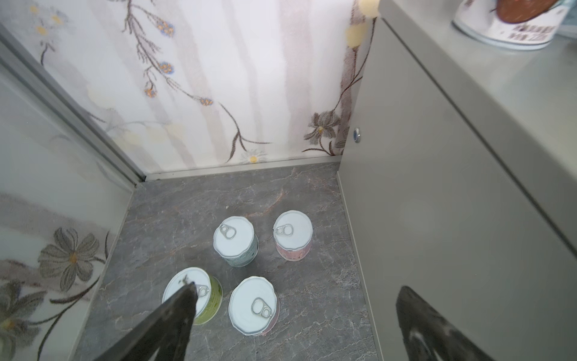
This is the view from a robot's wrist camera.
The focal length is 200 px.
The counter at (511, 78) sits 0.135 meters from the camera.
From where the picture was taken, the floor at (187, 203) is about 0.481 meters away.
Given the surface at (349, 294) and the surface at (477, 291), the farther one from the lens is the surface at (349, 294).
A straight line from the counter at (511, 78) to the floor at (187, 203) would be 0.545 meters long.
The depth of the surface at (432, 174) is 0.179 meters.
From the viewpoint of this photo, the surface at (468, 212) is 0.146 meters away.
The image puts the surface at (523, 289) at a depth of 0.113 meters.
